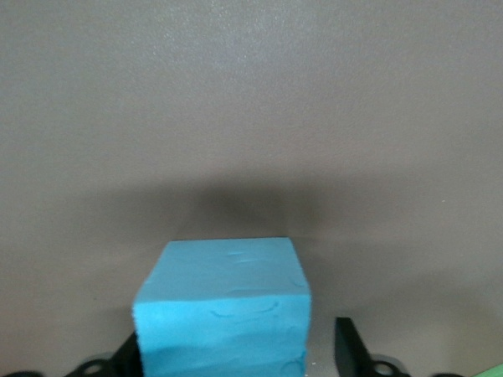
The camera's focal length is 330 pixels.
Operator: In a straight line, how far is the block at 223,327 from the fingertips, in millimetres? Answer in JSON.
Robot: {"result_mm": 61}
